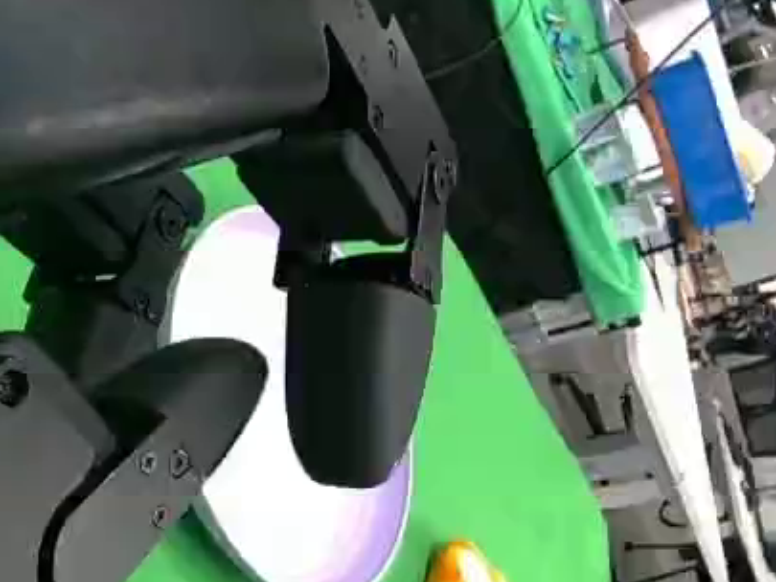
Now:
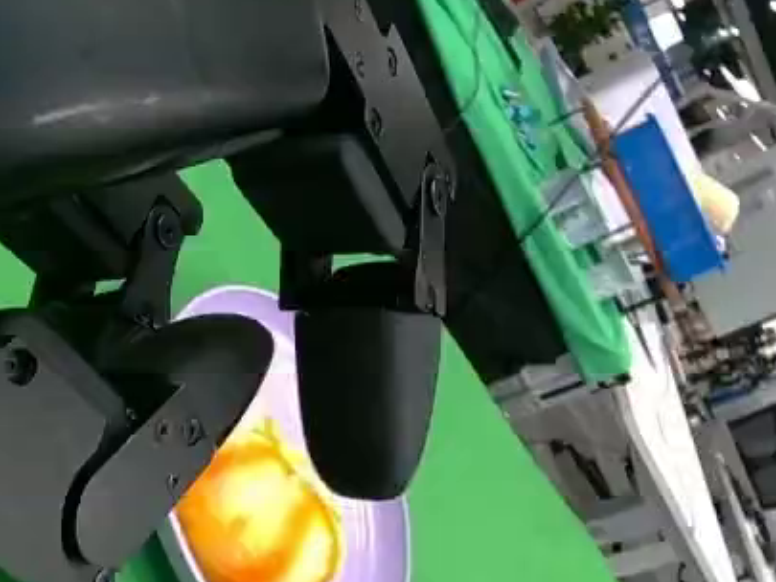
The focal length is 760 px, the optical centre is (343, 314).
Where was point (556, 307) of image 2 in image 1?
[575, 244]
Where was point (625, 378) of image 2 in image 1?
[635, 321]
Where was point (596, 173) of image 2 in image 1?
[632, 109]
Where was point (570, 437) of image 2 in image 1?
[571, 372]
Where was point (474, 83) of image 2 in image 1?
[516, 4]
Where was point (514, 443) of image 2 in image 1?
[519, 377]
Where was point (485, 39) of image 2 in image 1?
out of view
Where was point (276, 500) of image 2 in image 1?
hidden
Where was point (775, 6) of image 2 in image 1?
out of view
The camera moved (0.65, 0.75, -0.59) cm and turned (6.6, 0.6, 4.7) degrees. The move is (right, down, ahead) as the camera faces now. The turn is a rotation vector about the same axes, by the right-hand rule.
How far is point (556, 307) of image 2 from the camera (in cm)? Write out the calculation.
In image 1: (575, 244)
Lens distortion: small
With the camera's turn undone = (575, 244) rotated by (-6.6, -0.6, -4.7) degrees = (562, 313)
Parallax in x = 562 - 556 = 6 px, too small to triangulate
Estimated depth ~ 101.1 cm
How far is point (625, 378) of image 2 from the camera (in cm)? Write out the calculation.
In image 1: (635, 321)
Lens distortion: small
With the camera's turn undone = (635, 321) rotated by (-6.6, -0.6, -4.7) degrees = (631, 385)
Parallax in y = 385 - 378 = 7 px, too small to triangulate
Estimated depth ~ 106.9 cm
